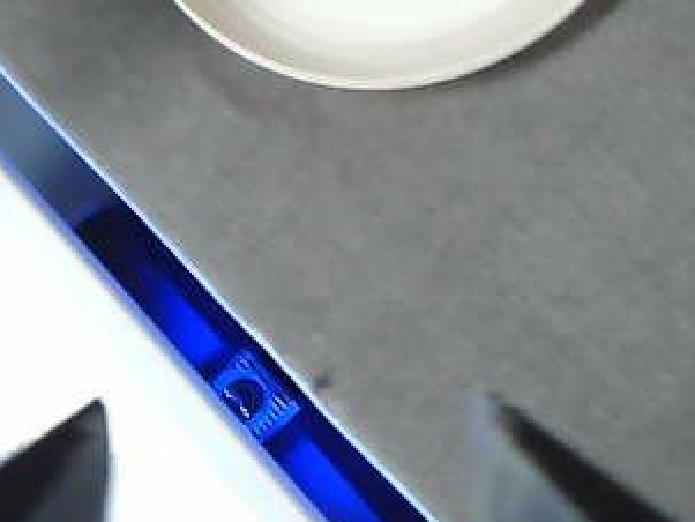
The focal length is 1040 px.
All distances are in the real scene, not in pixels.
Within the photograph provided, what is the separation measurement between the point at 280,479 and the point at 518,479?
26.8 cm

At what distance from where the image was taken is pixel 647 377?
0.364m

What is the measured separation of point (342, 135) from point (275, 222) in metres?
0.041

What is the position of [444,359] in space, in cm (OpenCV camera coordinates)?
(3.4, 3.5, 37.3)

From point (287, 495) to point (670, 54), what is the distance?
20.8 centimetres

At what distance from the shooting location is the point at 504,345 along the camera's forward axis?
14.61 inches

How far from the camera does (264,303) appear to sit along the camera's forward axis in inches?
15.07

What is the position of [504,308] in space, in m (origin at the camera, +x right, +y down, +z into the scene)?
(0.056, 0.017, 0.372)

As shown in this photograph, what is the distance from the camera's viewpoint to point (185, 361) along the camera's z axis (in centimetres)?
40.0

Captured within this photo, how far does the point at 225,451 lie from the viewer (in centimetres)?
37.8

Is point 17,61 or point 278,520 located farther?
point 17,61

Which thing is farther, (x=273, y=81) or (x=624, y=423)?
(x=273, y=81)

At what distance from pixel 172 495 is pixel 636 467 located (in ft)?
0.534

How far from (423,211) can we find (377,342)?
0.051 meters

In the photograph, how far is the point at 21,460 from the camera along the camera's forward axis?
106 millimetres

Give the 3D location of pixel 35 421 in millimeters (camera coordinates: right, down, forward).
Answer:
(-116, 59, 385)

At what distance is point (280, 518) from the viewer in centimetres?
37.3

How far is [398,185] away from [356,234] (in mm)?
23

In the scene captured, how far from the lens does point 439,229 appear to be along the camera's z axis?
378 millimetres

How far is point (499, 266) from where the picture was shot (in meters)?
0.374

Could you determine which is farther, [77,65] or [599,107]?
[77,65]
